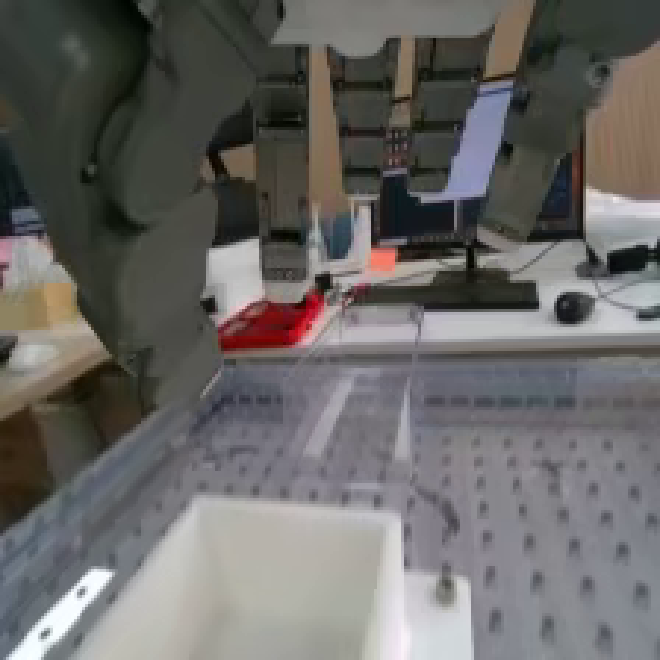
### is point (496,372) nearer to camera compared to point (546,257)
yes

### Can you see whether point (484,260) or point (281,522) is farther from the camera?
Point (484,260) is farther.

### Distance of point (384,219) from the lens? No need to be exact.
Roughly 115 centimeters.

